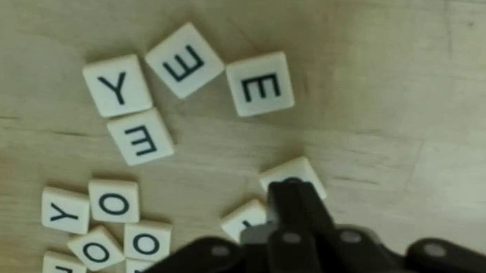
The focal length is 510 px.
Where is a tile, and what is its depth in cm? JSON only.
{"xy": [184, 62], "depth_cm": 15.8}
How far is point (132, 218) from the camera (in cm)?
19.9
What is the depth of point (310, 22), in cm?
15.1
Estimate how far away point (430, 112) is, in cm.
16.4
